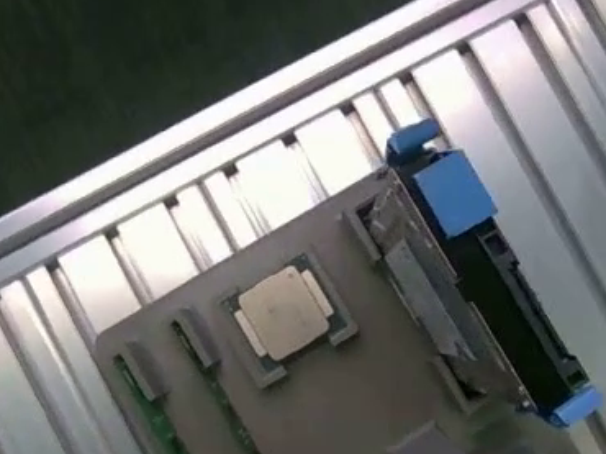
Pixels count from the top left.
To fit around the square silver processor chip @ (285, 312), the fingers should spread 0.048 m.
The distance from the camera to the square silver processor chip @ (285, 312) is 0.360 m.
